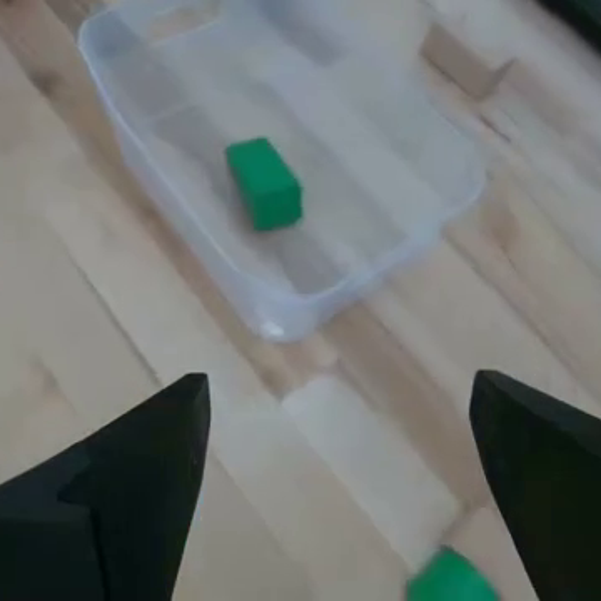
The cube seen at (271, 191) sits 317 millimetres from the camera.
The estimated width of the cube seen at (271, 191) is 32 millimetres.
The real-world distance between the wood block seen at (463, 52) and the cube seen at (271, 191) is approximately 204 millimetres.
